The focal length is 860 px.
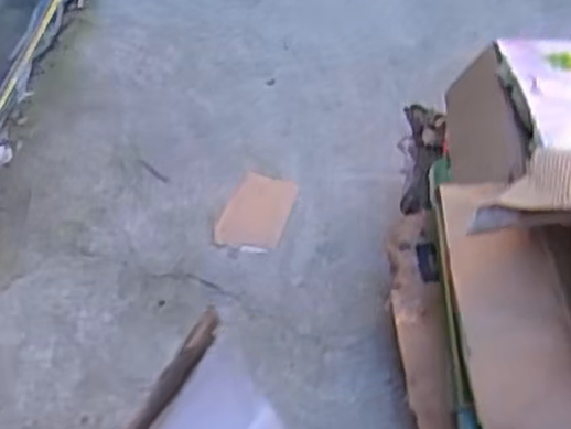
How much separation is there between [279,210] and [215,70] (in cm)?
31.5

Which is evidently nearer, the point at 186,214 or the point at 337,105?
the point at 186,214

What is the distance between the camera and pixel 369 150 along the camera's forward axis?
1.332 metres

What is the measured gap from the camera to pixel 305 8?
5.099 ft

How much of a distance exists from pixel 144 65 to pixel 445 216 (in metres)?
0.701

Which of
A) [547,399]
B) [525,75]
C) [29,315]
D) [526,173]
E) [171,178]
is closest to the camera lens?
[547,399]

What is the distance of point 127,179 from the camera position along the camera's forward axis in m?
1.336

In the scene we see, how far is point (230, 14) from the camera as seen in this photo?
1535 millimetres

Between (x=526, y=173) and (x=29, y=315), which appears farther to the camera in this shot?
(x=29, y=315)

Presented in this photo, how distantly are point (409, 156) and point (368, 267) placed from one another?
172 mm

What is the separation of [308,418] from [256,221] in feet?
1.014

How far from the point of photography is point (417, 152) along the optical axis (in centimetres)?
122.7

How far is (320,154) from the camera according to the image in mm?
1345

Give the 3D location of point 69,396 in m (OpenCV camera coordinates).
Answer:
(-0.279, 0.236, 1.108)

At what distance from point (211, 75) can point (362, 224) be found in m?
0.406

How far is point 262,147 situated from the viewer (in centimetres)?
136.4

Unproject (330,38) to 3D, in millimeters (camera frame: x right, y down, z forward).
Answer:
(78, -309, 1515)

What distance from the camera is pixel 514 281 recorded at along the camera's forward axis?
0.888 meters

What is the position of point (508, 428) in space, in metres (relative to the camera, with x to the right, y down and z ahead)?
(0.211, 0.202, 0.822)

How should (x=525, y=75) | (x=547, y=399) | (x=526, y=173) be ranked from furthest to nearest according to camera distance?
(x=525, y=75) > (x=526, y=173) > (x=547, y=399)

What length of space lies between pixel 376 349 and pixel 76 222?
0.481m

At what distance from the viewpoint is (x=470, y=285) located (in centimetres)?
90.6
